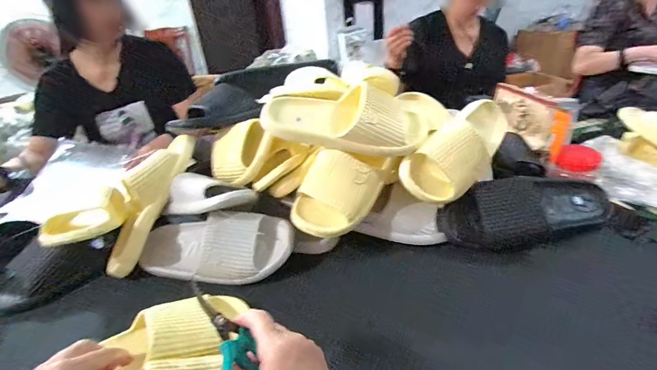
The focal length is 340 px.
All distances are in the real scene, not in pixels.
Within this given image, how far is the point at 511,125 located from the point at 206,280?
758 mm

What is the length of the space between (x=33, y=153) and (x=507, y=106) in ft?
4.39

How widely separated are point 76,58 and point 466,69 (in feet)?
4.49

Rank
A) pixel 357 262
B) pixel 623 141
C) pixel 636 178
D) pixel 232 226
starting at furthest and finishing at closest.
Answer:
pixel 623 141, pixel 636 178, pixel 357 262, pixel 232 226

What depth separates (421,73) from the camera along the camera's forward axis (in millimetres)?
1401

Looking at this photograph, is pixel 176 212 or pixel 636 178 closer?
pixel 176 212

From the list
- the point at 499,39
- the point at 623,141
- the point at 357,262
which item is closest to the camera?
the point at 357,262

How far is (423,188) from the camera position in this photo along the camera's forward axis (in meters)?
0.52

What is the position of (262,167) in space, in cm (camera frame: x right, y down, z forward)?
(-10.8, -2.9, 55.0)

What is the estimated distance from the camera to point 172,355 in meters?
0.37

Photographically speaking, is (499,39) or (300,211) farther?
(499,39)

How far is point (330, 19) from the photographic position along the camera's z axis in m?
2.66

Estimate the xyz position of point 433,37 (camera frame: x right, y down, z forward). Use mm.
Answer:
(419, -588, 1340)

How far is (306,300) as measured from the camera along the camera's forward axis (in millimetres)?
563

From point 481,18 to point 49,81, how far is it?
60.66 inches

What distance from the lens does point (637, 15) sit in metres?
1.66

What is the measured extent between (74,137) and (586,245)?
4.595 feet

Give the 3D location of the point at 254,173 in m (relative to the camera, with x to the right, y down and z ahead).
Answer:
(-0.122, -0.018, 0.551)

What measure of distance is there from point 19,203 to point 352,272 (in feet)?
2.75

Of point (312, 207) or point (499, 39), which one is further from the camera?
point (499, 39)

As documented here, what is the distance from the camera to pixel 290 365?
0.28 m

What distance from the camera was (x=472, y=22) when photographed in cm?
130.1

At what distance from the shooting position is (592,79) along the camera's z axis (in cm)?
173.1
